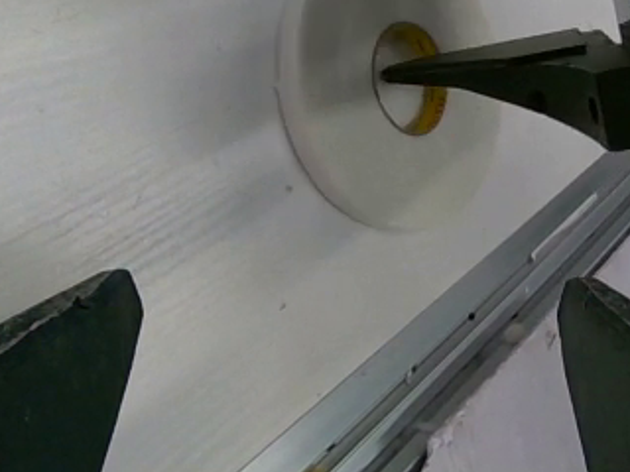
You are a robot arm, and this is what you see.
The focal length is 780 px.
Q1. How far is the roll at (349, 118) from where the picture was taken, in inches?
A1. The roll at (349, 118) appears at a camera distance of 10.4 in.

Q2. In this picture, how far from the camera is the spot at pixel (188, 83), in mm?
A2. The estimated depth of the spot at pixel (188, 83) from the camera is 228 mm.

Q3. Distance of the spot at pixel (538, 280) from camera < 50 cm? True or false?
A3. True.

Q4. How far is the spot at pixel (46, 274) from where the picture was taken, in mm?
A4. The spot at pixel (46, 274) appears at a camera distance of 201 mm.

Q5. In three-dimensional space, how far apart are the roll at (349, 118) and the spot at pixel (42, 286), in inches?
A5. In the real scene, the roll at (349, 118) and the spot at pixel (42, 286) are separated by 4.6 in, point to point.

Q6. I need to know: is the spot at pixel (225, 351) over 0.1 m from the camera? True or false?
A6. True.

